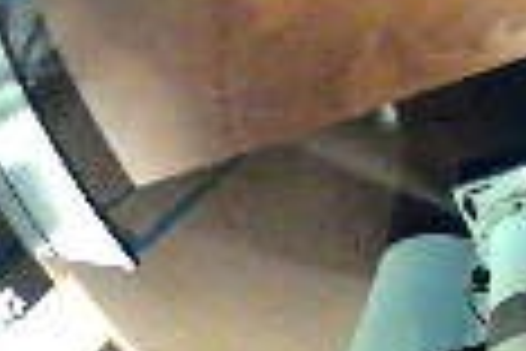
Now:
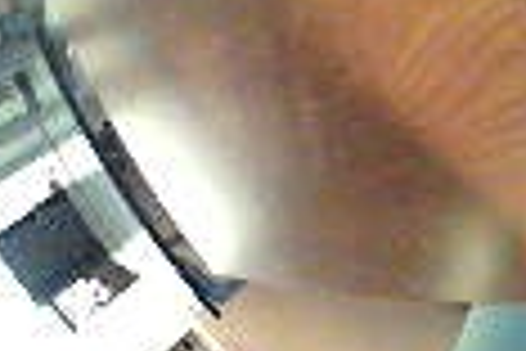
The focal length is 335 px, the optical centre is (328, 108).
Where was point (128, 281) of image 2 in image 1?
[42, 289]
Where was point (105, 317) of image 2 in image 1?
[22, 329]
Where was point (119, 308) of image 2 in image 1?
[34, 319]
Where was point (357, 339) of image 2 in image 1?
[276, 325]
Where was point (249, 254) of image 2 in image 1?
[171, 140]
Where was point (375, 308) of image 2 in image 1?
[291, 288]
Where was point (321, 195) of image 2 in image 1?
[229, 51]
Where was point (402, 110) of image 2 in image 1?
out of view
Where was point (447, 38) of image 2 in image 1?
out of view
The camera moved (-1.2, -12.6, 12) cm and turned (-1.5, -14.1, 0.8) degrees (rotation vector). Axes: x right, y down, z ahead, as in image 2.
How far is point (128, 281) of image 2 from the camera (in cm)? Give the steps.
In image 1: (42, 289)
Lens distortion: too large to triangulate
Estimated depth ≈ 504.2 cm
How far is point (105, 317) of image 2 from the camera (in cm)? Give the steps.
In image 1: (22, 329)
Lens distortion: too large to triangulate
Estimated depth ≈ 471.7 cm
